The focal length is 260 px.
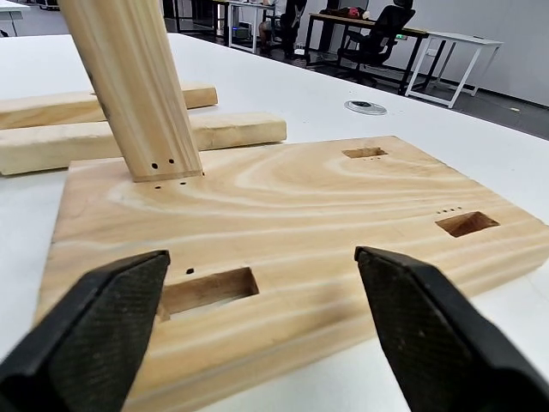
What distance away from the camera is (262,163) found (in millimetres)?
197

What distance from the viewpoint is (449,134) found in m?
0.379

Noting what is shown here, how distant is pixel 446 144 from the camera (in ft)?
1.149

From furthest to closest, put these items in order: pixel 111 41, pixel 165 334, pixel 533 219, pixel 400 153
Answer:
pixel 400 153 → pixel 533 219 → pixel 111 41 → pixel 165 334

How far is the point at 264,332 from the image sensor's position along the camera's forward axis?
0.318 feet

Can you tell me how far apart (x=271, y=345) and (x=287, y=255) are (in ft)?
0.142

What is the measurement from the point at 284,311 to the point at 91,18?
165 mm

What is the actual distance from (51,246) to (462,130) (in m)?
0.502

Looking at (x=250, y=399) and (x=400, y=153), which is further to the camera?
(x=400, y=153)

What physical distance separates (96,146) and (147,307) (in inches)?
7.91

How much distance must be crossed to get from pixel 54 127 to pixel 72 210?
13.6 centimetres

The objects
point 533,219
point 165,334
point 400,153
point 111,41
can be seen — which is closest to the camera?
point 165,334

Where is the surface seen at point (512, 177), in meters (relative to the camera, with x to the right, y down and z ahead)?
(0.277, -0.059, 0.296)

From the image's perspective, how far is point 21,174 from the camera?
215 millimetres

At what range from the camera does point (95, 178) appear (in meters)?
0.171

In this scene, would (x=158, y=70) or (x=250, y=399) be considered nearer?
(x=250, y=399)

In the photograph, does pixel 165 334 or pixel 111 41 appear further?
pixel 111 41

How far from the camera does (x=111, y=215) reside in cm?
14.2

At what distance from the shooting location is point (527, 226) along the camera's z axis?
0.165 meters

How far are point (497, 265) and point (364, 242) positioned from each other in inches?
3.03

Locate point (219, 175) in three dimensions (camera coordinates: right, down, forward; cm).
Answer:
(-3.5, -3.7, 18.0)

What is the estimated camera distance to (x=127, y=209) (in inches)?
5.79

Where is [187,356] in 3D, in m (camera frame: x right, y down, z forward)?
(-0.028, 0.044, 0.091)
